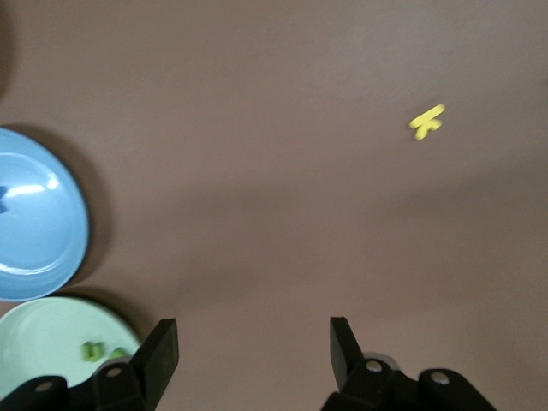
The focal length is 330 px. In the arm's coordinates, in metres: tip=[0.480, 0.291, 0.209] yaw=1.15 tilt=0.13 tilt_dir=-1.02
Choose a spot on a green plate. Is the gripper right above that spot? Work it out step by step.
Green plate: at (44, 333)
Going straight down, the gripper lands at: (277, 218)
Gap right in the picture ≈ -0.295 m
Gap up in the picture ≈ -0.148 m
Picture right, in the arm's axes = (cos(yaw), sin(yaw)) = (cos(1.15), sin(1.15)) = (0.408, 0.913)
Picture up, in the arm's axes = (-sin(yaw), cos(yaw)) = (-0.913, 0.408)
Move = gap right · picture right + gap up · picture up = -0.295 · (0.408, 0.913) + (-0.148) · (-0.913, 0.408) = (0.015, -0.330) m
Goal = tip + move = (0.480, 0.291) + (0.015, -0.330) = (0.495, -0.039) m
Distance to move = √(0.015² + (-0.330)²) = 0.330 m
Lined up (within 0.02 m)? 0.330 ≥ 0.02, so no
